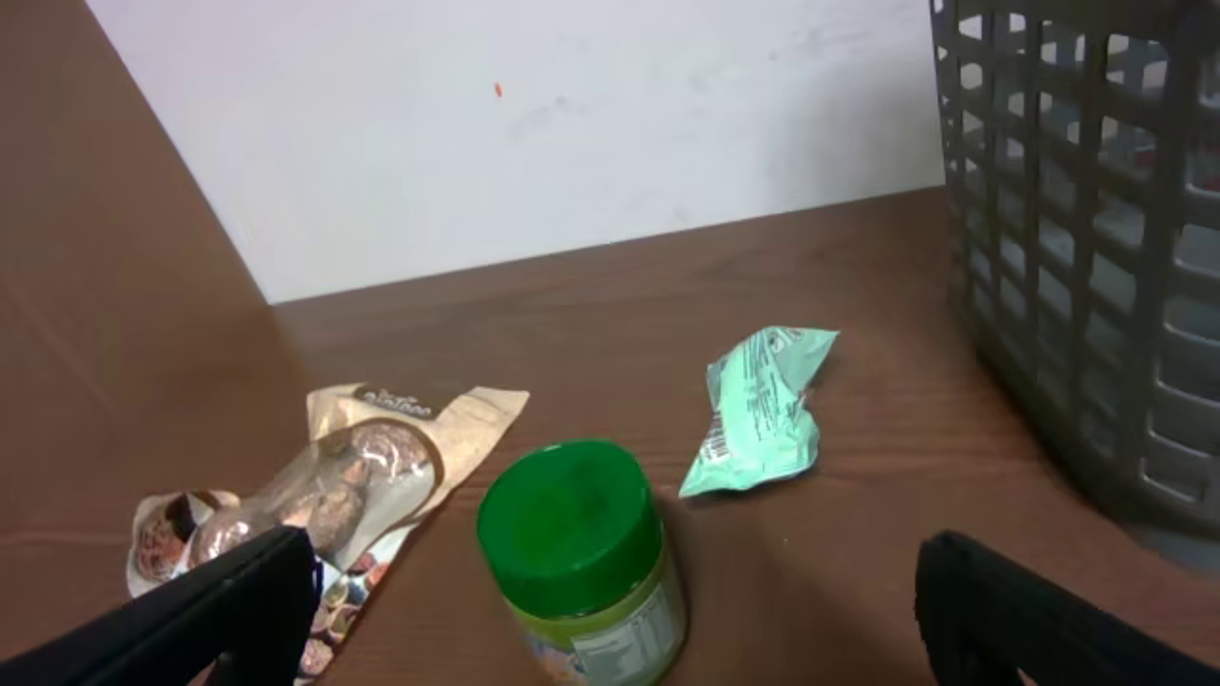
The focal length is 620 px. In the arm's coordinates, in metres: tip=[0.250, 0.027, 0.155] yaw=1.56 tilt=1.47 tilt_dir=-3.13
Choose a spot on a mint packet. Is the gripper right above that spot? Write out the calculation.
Mint packet: at (759, 444)
Going straight down, the gripper lands: below the image
Gap right in the image ≈ 0.040 m
Gap up in the image ≈ 0.161 m
Image right, in the arm's axes = (cos(yaw), sin(yaw)) = (cos(1.56), sin(1.56)) = (0.011, 1.000)
Image up, in the arm's axes = (-sin(yaw), cos(yaw)) = (-1.000, 0.011)
Move = gap right × image right + gap up × image up = 0.040 × (0.011, 1.000) + 0.161 × (-1.000, 0.011) = (-0.161, 0.042) m
Goal = tip + move = (0.250, 0.027) + (-0.161, 0.042) = (0.089, 0.069) m
Distance to move = √((-0.161)² + 0.042²) = 0.166 m
Lined up (within 0.02 m)? 0.166 ≥ 0.02, so no
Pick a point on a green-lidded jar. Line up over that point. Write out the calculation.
Green-lidded jar: at (574, 544)
Going straight down, the gripper lands: below the image
Gap right in the image ≈ -0.034 m
Gap up in the image ≈ 0.082 m
Image right, in the arm's axes = (cos(yaw), sin(yaw)) = (cos(1.56), sin(1.56)) = (0.011, 1.000)
Image up, in the arm's axes = (-sin(yaw), cos(yaw)) = (-1.000, 0.011)
Move = gap right × image right + gap up × image up = -0.034 × (0.011, 1.000) + 0.082 × (-1.000, 0.011) = (-0.082, -0.033) m
Goal = tip + move = (0.250, 0.027) + (-0.082, -0.033) = (0.168, -0.006) m
Distance to move = √((-0.082)² + (-0.033)²) = 0.088 m
Lined up before moving (within 0.02 m)? 0.088 ≥ 0.02, so no
